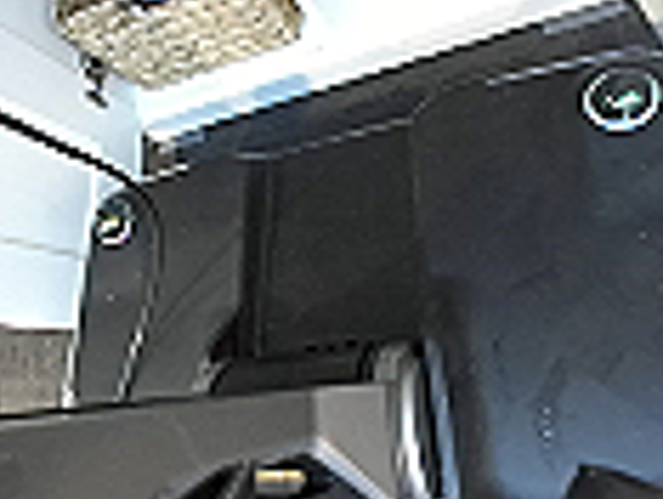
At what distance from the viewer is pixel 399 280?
0.473 meters

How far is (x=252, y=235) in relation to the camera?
53.6cm

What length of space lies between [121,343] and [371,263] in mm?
290

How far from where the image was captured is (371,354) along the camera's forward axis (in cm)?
36.0

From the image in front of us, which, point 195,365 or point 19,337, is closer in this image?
point 195,365

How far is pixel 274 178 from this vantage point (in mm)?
582

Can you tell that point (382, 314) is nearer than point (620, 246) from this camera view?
No

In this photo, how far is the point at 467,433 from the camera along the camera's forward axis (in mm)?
381

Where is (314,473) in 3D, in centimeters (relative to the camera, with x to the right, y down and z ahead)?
(-0.9, 12.3, 27.1)

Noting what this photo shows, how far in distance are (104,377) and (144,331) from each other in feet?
0.223

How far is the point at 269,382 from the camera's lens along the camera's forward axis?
1.206 ft

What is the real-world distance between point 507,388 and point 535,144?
21.0 centimetres

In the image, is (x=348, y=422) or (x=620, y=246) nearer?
(x=348, y=422)

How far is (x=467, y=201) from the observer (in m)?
0.442

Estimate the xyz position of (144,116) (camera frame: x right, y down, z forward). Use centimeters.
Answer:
(-32.0, -22.8, 84.1)

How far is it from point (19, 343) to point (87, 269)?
1.812 ft

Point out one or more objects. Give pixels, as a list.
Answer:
- woven basket (178,14)

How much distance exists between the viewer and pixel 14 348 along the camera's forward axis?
100.7 centimetres
